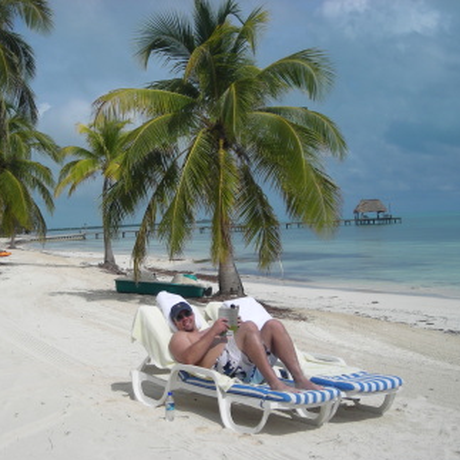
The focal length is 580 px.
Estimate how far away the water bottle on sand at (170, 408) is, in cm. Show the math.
Edges: (169, 391), (170, 421)
True span ≈ 24.1 cm
Apparent span = √((170 − 169)² + (421 − 391)²) = 30 px
Distance from the camera = focal length × true span / apparent span = 580 × 24.1 / 30 = 465.9 cm
